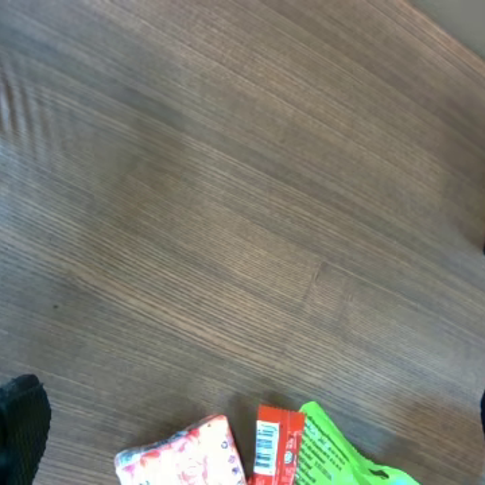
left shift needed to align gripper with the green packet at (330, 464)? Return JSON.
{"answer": false}
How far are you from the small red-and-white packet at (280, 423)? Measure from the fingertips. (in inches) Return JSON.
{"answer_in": 9.0}
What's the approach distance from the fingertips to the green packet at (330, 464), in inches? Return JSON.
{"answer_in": 5.6}
